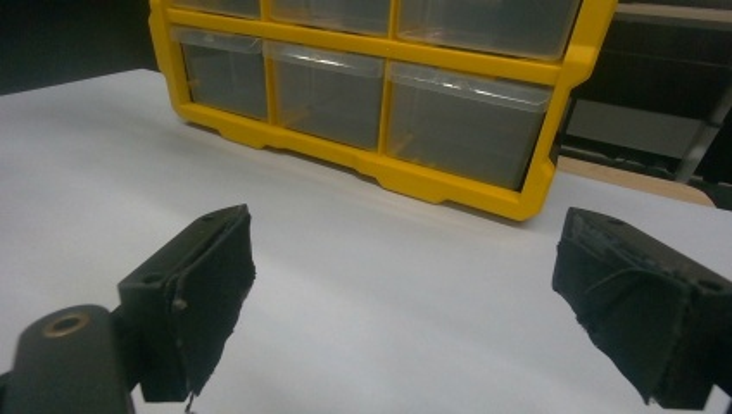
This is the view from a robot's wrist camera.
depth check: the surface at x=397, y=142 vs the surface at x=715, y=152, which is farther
When the surface at x=397, y=142 and the surface at x=715, y=152 are compared by camera distance, the farther is the surface at x=715, y=152.

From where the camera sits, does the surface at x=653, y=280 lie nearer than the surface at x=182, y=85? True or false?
True.

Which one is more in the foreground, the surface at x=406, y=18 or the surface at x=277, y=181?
Between the surface at x=406, y=18 and the surface at x=277, y=181, the one that comes first in depth is the surface at x=406, y=18.

